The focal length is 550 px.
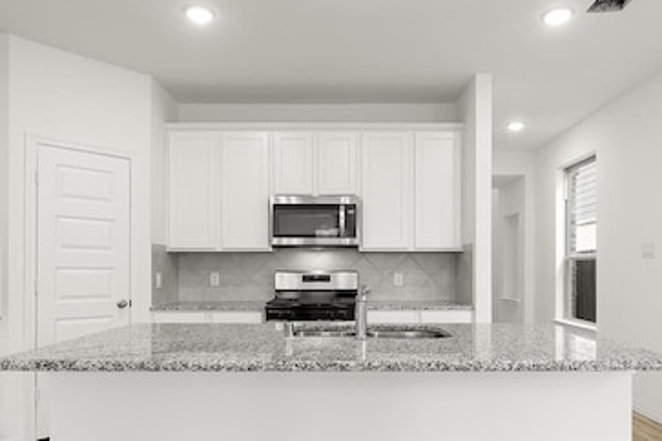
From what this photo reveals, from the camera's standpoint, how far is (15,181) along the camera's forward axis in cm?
370

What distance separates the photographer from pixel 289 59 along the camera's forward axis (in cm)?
411

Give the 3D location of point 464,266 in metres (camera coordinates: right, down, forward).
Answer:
(1.12, 0.40, 4.59)

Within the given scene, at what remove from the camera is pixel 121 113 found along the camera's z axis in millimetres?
4302

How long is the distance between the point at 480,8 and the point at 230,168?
7.71 feet

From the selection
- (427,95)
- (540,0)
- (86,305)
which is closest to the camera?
(540,0)

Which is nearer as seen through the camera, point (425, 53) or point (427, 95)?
point (425, 53)

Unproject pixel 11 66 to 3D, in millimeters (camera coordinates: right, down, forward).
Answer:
(-2049, -972, 3766)

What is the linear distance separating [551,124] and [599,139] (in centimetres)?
63

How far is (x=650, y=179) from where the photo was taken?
438 centimetres

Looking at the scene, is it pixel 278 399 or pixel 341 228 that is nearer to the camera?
pixel 278 399

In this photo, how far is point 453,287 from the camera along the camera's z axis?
16.0 feet

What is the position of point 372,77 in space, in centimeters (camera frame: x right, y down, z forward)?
(33, -110, 444)

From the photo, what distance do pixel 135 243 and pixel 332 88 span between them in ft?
6.55

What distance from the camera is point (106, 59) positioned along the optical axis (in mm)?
4168

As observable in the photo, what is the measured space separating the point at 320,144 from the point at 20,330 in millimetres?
2586

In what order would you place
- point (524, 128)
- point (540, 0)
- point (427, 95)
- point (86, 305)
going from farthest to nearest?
1. point (524, 128)
2. point (427, 95)
3. point (86, 305)
4. point (540, 0)

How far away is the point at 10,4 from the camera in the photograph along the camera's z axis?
340 cm

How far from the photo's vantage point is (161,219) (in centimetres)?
459

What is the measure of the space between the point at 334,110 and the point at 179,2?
78.8 inches

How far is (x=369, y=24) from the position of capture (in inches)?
139

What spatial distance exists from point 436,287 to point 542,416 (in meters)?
3.02

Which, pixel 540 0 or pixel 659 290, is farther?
pixel 659 290
